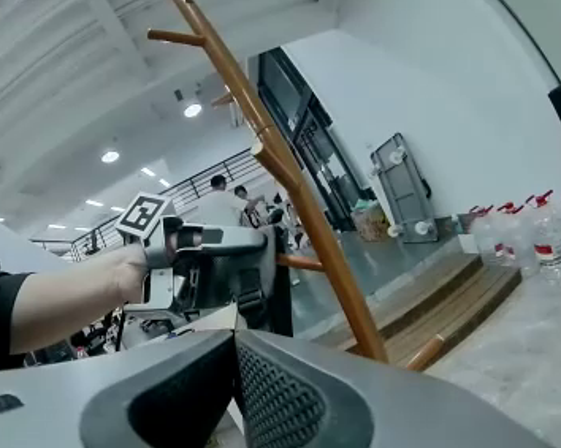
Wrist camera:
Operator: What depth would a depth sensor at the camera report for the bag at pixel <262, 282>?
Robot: 27.4 cm
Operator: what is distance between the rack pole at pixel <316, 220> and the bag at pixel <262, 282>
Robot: 10.5 cm
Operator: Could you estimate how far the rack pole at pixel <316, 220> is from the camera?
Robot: 31.0 cm
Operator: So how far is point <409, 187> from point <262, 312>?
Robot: 255.7 cm
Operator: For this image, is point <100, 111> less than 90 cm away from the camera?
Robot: nope
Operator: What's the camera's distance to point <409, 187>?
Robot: 238.0 cm
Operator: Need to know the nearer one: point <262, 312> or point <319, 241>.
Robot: point <262, 312>
